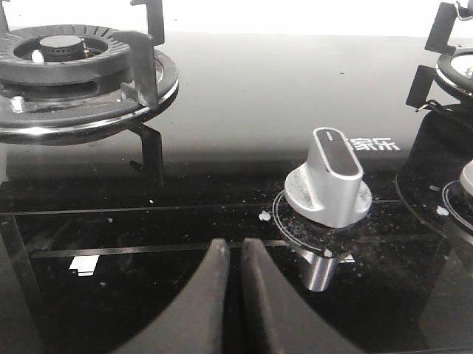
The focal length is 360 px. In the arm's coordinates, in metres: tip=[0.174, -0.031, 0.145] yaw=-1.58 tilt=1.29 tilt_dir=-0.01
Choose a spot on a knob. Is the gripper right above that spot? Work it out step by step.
Knob: pixel (326, 189)
Going straight down, the gripper lands at: (231, 329)
Gap right in the picture ≈ 0.042 m
Gap up in the picture ≈ 0.050 m
Picture right, in the arm's axes = (cos(yaw), sin(yaw)) = (cos(-1.58), sin(-1.58)) = (-0.009, -1.000)
Picture up, in the arm's axes = (-sin(yaw), cos(yaw)) = (1.000, -0.009)
Move = gap right · picture right + gap up · picture up = 0.042 · (-0.009, -1.000) + 0.050 · (1.000, -0.009) = (0.050, -0.042) m
Target = tip + move = (0.174, -0.031) + (0.050, -0.042) = (0.224, -0.073) m
Distance to move = √(0.050² + (-0.042)²) = 0.065 m
Lined up (within 0.02 m)? 0.065 ≥ 0.02, so no
